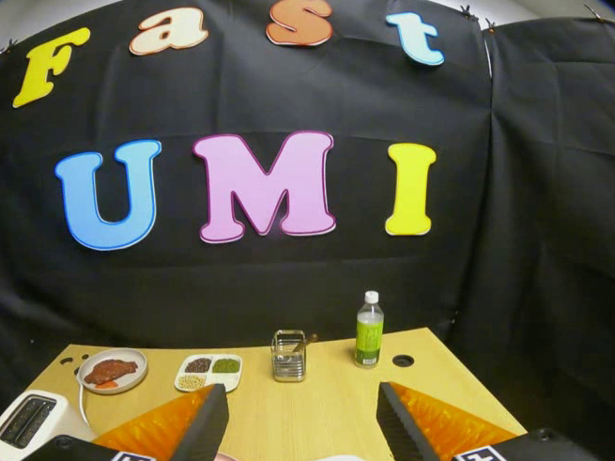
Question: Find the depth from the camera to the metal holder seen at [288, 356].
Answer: 61.9 centimetres

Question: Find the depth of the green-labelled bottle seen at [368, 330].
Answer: 62.7 centimetres

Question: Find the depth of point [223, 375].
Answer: 62.3 centimetres

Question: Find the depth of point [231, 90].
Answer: 73.5 centimetres

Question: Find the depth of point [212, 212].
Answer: 77.6 centimetres

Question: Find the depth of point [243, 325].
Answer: 83.2 centimetres

